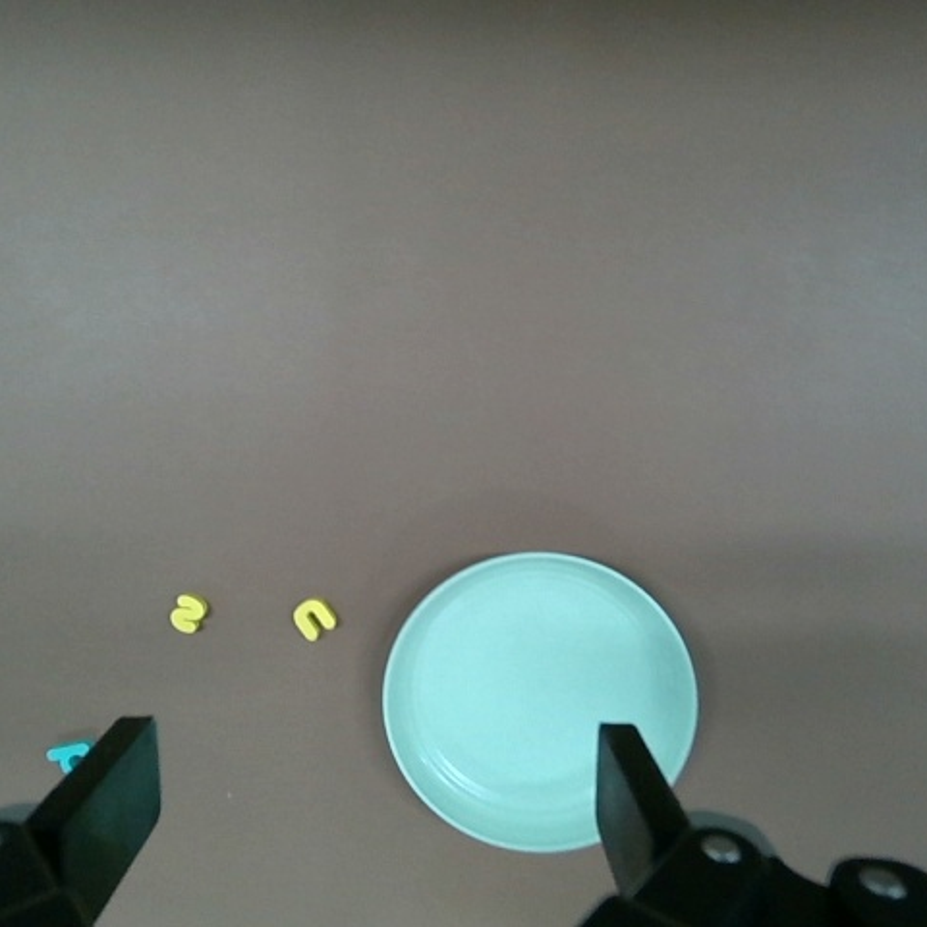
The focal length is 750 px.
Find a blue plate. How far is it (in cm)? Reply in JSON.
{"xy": [533, 647], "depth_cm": 48.8}
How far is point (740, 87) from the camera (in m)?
0.45
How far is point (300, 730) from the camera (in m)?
0.51
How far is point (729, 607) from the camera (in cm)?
48.3
